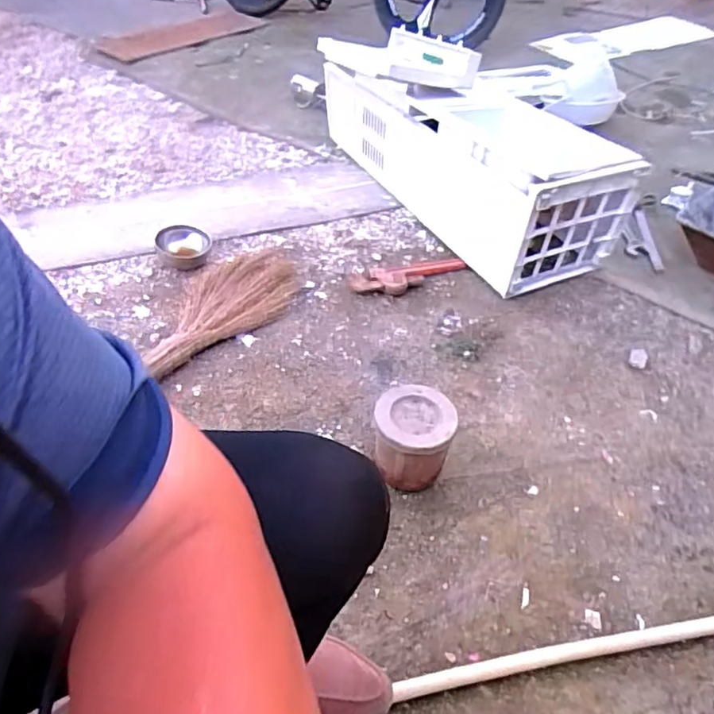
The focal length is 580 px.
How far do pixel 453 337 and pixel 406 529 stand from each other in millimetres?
462

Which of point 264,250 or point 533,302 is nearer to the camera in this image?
point 533,302

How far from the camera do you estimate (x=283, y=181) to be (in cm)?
168.6

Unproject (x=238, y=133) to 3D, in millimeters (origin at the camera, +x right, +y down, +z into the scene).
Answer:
(-404, -754, 1927)

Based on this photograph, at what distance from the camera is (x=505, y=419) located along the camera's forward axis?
3.518 feet

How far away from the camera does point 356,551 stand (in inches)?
17.61

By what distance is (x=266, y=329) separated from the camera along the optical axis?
123.2 centimetres

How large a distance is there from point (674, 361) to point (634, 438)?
22.5 cm

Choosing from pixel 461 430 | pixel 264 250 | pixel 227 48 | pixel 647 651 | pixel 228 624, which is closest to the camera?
pixel 228 624

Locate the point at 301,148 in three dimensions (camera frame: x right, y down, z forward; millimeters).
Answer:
(-178, -651, 1798)

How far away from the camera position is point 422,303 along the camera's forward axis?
1.302 metres

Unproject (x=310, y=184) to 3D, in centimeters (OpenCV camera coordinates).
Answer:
(-13.9, -49.8, 166.4)

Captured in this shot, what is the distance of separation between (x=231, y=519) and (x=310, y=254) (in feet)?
4.129

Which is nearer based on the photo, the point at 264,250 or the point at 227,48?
the point at 264,250

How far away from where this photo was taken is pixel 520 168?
1.171 m

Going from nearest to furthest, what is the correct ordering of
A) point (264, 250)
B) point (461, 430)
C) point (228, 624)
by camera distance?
1. point (228, 624)
2. point (461, 430)
3. point (264, 250)

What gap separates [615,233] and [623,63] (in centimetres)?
129.1

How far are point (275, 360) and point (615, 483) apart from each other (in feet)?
2.127

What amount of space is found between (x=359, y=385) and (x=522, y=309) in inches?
17.14

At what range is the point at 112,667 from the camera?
18.8 cm

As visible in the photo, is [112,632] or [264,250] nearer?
[112,632]

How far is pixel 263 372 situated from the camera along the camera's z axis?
1144 millimetres

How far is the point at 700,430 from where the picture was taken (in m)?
1.072
